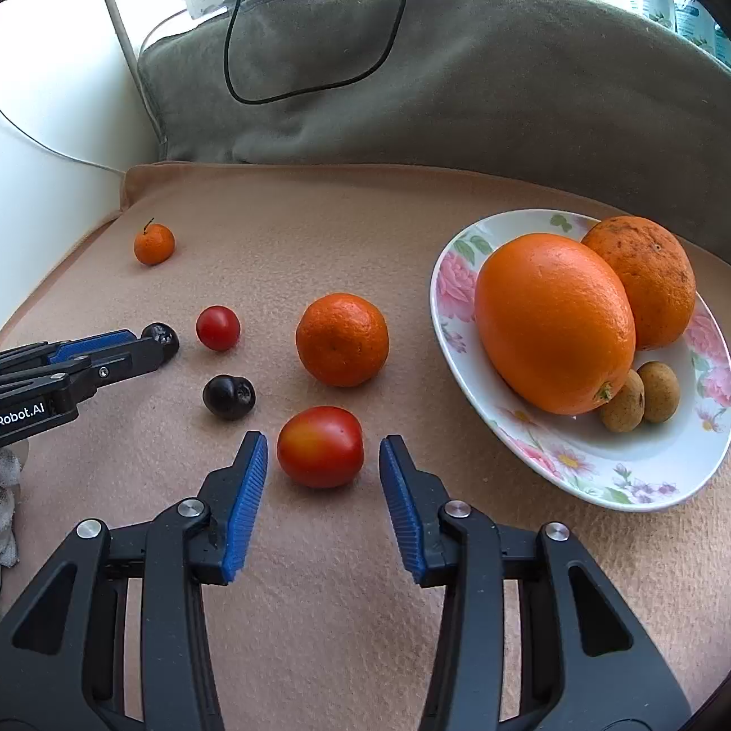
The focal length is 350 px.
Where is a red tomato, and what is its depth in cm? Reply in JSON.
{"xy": [321, 442], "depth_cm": 11.8}
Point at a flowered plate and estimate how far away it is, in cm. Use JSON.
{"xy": [584, 460], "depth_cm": 9.4}
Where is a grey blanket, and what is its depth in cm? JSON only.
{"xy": [540, 122], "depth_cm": 16.2}
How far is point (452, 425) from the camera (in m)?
0.135
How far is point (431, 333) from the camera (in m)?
0.167
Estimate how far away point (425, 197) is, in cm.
24.0
